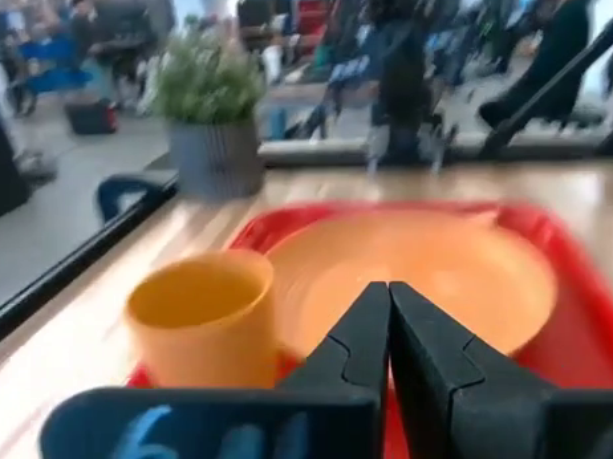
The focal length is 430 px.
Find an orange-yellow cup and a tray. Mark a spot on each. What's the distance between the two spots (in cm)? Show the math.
Orange-yellow cup: at (199, 309), depth ≈ 26.5 cm
Tray: at (585, 352), depth ≈ 31.6 cm
Gap in the image plane ≈ 27.1 cm
Depth gap = 31.6 - 26.5 = 5.1 cm
Distance = √(gap in the image plane² + depth gap²) = √(27.1² + 5.1²) = 27.6 cm
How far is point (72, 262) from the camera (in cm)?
46.9
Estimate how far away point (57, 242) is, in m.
2.45
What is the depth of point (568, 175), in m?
0.65
